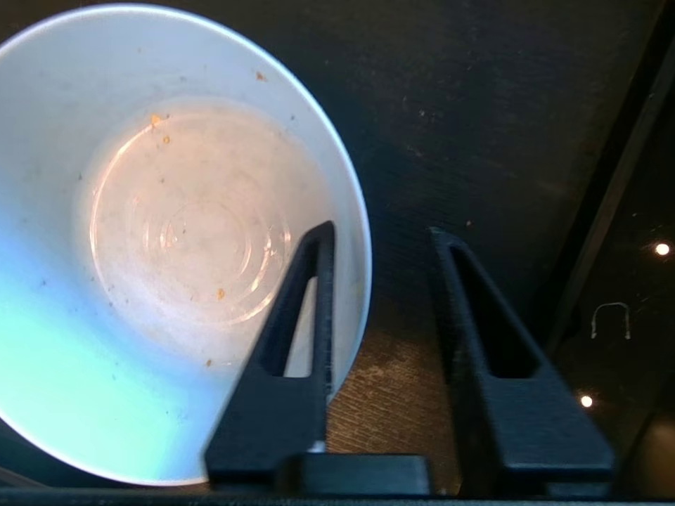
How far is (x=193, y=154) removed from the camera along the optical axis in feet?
0.513

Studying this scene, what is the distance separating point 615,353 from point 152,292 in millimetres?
164

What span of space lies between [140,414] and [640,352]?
166 millimetres

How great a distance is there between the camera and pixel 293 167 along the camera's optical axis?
0.150m

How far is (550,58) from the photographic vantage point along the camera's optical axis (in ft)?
0.458

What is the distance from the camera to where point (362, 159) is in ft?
0.510

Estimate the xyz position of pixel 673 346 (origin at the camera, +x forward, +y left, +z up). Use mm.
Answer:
(148, -113, -32)

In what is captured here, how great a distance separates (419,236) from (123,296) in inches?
4.23

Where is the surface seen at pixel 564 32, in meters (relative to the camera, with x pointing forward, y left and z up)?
(0.138, -0.071, 0.069)

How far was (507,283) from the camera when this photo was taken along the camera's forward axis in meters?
0.153

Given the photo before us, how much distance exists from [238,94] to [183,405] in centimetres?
10.1

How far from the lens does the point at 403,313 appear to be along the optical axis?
0.532 feet

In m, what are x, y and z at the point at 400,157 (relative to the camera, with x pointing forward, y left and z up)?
(0.153, -0.021, 0.032)

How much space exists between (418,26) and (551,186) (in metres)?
0.068

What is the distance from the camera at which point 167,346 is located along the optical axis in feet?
0.533

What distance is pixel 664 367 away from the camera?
149mm

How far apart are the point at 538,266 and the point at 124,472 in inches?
5.51

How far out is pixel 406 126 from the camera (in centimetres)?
15.1
